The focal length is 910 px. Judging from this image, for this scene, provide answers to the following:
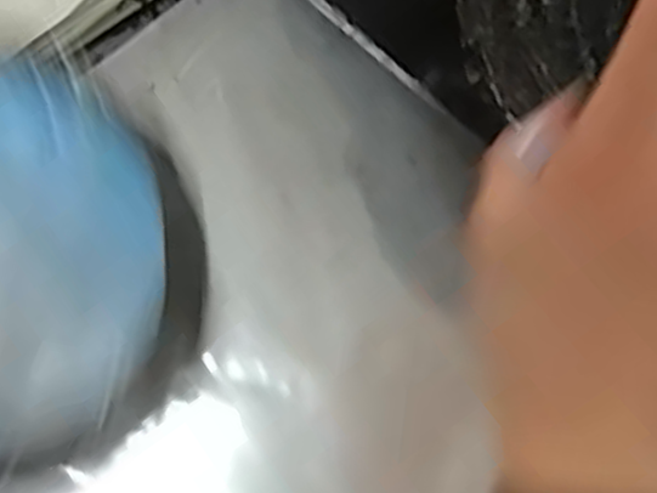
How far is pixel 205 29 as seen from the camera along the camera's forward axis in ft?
1.657

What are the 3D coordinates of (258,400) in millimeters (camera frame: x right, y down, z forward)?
(-36, 75, 457)

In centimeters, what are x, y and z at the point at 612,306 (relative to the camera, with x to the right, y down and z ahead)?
(7.3, 1.5, 26.4)

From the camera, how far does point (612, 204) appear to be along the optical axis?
0.262 meters

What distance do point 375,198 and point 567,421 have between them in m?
0.246

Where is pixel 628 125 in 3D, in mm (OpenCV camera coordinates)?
(77, -33, 259)

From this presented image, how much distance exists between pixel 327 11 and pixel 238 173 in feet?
0.364

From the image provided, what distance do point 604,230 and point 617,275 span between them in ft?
0.040

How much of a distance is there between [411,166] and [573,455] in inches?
10.10

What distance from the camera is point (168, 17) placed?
0.504m

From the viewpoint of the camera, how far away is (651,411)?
0.266 metres

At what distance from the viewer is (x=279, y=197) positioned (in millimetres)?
496

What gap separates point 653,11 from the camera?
0.253 meters

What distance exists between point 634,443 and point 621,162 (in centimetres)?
7.4

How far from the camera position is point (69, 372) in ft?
1.220

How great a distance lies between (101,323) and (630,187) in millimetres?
217

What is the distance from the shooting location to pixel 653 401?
0.873 feet

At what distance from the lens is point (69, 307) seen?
0.374 m
